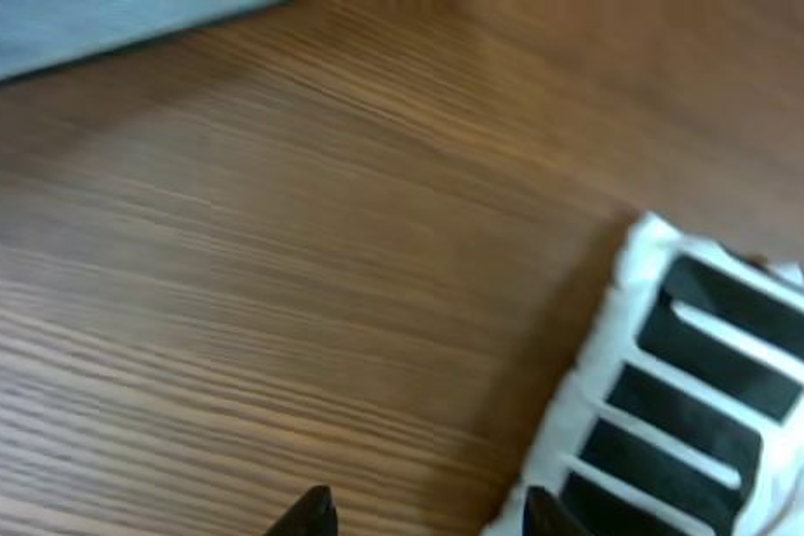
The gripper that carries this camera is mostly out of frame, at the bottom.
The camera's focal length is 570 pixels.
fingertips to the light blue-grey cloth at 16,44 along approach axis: 14.8 centimeters
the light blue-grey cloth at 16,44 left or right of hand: left
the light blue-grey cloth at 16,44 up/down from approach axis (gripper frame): up: 7.1 centimeters
